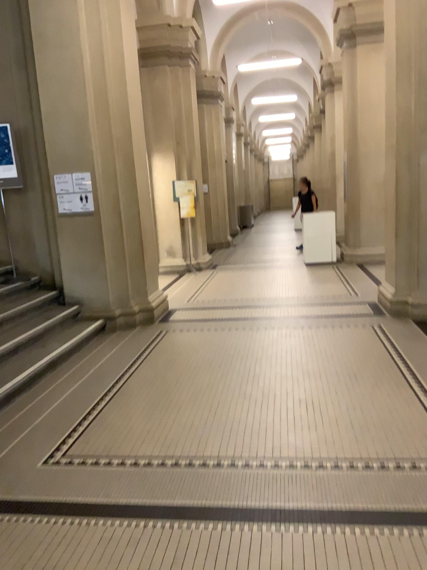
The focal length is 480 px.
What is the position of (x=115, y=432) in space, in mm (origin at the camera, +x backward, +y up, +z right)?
(-3096, -963, -640)

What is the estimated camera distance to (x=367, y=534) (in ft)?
6.72

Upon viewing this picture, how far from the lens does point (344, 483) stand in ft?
7.87

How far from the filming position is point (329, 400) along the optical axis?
131 inches

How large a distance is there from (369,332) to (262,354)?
47.9 inches

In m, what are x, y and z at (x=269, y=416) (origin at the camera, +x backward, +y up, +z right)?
(-3.18, -0.88, 0.36)

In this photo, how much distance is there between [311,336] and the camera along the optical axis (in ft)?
15.8

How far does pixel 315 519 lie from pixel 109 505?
994 millimetres

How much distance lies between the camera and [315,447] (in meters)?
2.75

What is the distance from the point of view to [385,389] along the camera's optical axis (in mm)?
3449

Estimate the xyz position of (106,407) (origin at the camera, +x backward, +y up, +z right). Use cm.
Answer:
(-347, -90, -78)

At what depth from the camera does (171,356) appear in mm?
4473

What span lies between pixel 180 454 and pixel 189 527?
64cm

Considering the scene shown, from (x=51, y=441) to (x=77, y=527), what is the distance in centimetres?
94

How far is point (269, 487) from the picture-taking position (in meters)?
2.41

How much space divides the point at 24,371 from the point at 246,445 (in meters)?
2.12

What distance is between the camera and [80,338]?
16.0ft
